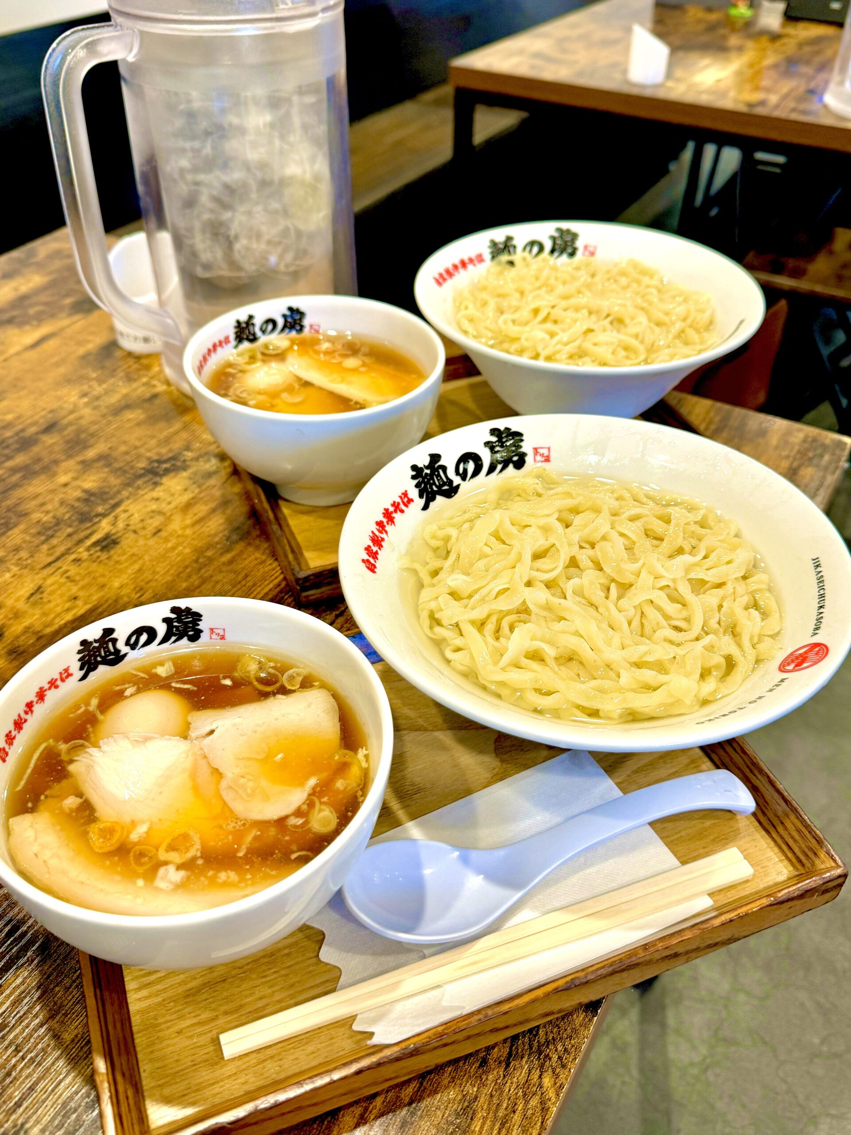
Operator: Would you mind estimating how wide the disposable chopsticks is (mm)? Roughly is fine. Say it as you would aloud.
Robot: eleven millimetres
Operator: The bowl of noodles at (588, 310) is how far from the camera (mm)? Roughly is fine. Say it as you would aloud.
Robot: six hundred fifty-seven millimetres
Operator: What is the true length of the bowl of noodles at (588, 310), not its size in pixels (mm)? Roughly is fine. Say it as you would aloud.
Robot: two hundred three millimetres
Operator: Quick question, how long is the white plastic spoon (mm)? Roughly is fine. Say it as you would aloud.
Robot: one hundred fifty-four millimetres
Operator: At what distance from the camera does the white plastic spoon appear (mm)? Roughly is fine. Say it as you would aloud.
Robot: four hundred nineteen millimetres
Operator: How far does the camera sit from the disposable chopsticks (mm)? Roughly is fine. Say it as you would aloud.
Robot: four hundred seven millimetres
